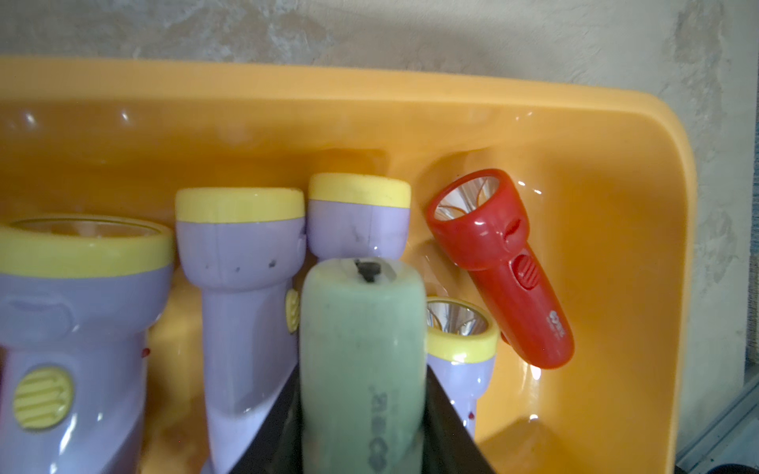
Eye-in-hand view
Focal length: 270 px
Question: Which horizontal direction in the camera image points from the red flashlight seen at (475, 216) toward the lavender flashlight seen at (241, 228): left or right?
Answer: Left.

Question: If you ran np.fliplr on the photo, which side would the lavender flashlight seen at (241, 228) appear on, left or right?
Answer: Right.

Question: If pixel size alone were used to judge real size, would that method overestimate or underestimate the red flashlight seen at (475, 216) relative to the lavender flashlight seen at (241, 228)?
Answer: Underestimate.

